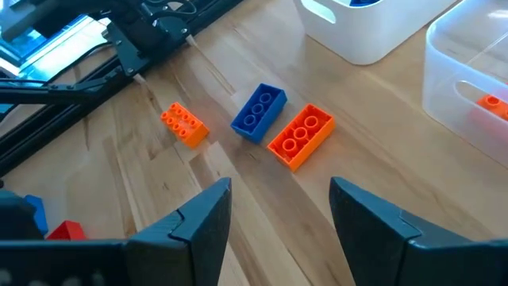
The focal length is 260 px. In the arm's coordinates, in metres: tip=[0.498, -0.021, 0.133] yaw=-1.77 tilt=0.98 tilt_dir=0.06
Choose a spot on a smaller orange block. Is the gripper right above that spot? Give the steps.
Smaller orange block: pixel (189, 129)
Going straight down, the gripper lands at: (331, 247)
Offset right in the picture ≈ -0.143 m
Offset up in the picture ≈ 0.137 m
Picture right, in the arm's axes = (cos(yaw), sin(yaw)) = (cos(-1.77), sin(-1.77)) = (-0.198, -0.980)
Picture up, in the arm's axes = (-sin(yaw), cos(yaw)) = (0.980, -0.198)
Move = offset right × picture right + offset up × picture up = -0.143 × (-0.198, -0.980) + 0.137 × (0.980, -0.198) = (0.163, 0.113) m
Target = tip + move = (0.498, -0.021) + (0.163, 0.113) = (0.661, 0.092) m
Length of the move = √(0.163² + 0.113²) = 0.198 m
Lined up (within 0.02 m)? 0.198 ≥ 0.02, so no
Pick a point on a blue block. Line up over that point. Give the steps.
Blue block: pixel (258, 114)
Going straight down, the gripper lands at: (331, 247)
Offset right in the picture ≈ -0.055 m
Offset up in the picture ≈ 0.138 m
Picture right, in the arm's axes = (cos(yaw), sin(yaw)) = (cos(-1.77), sin(-1.77)) = (-0.198, -0.980)
Picture up, in the arm's axes = (-sin(yaw), cos(yaw)) = (0.980, -0.198)
Move = offset right × picture right + offset up × picture up = -0.055 × (-0.198, -0.980) + 0.138 × (0.980, -0.198) = (0.146, 0.027) m
Target = tip + move = (0.498, -0.021) + (0.146, 0.027) = (0.644, 0.006) m
Length of the move = √(0.146² + 0.027²) = 0.148 m
Lined up before the move (within 0.02 m)? 0.148 ≥ 0.02, so no
